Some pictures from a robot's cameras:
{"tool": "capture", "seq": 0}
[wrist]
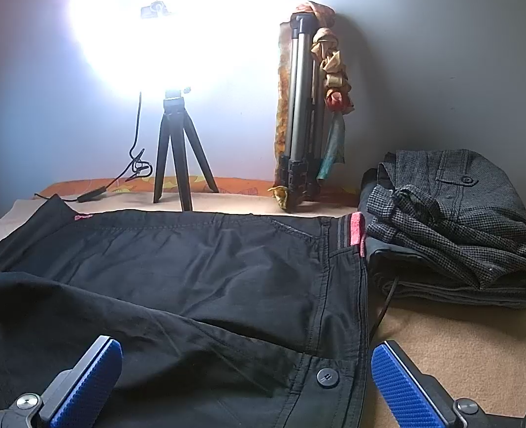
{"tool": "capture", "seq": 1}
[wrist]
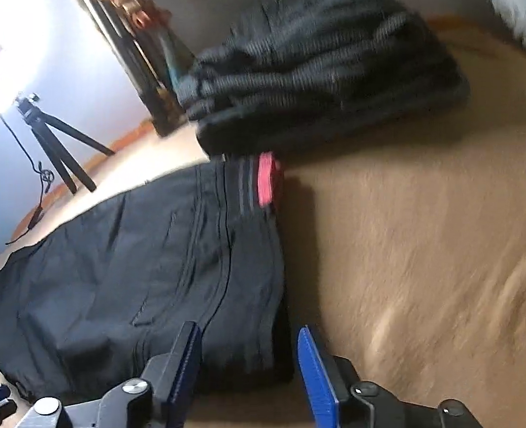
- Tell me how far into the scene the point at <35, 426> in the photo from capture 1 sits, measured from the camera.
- 1.8 inches
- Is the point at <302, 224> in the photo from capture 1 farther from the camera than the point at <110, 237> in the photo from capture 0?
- no
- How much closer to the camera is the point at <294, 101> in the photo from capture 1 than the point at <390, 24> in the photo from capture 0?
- 6.6 inches
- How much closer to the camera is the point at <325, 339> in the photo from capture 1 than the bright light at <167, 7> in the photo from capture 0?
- 8.9 inches
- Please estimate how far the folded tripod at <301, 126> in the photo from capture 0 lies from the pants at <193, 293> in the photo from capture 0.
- 10.8 inches
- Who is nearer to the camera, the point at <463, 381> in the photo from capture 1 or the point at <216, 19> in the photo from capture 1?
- the point at <463, 381> in the photo from capture 1
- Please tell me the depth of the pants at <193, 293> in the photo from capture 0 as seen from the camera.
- 12.1 inches
